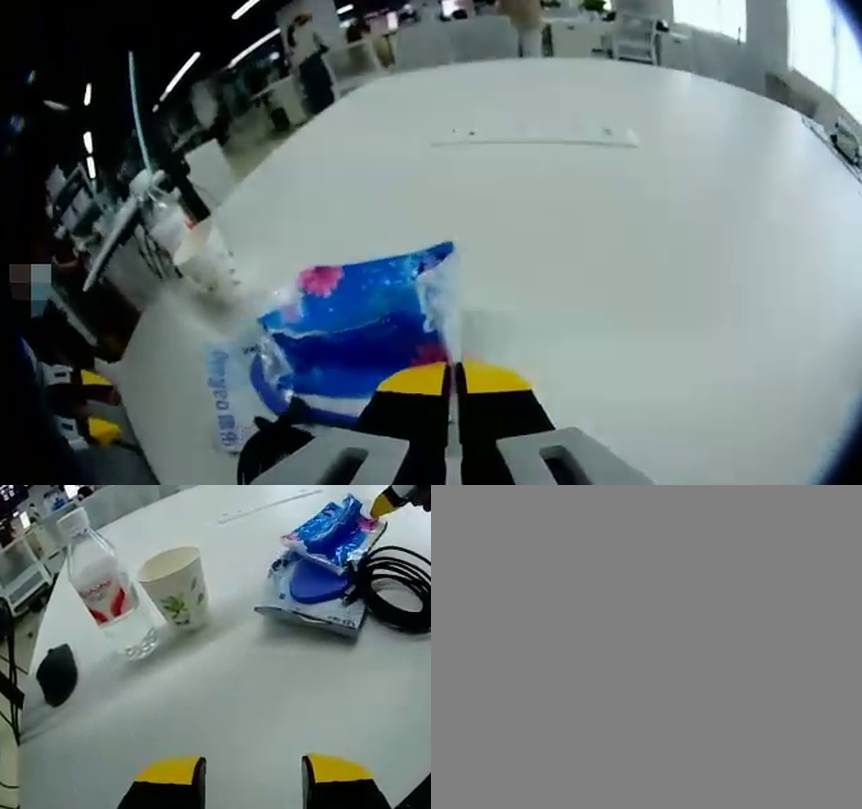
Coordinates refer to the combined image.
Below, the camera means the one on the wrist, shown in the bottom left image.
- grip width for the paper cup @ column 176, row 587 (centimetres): 6.1
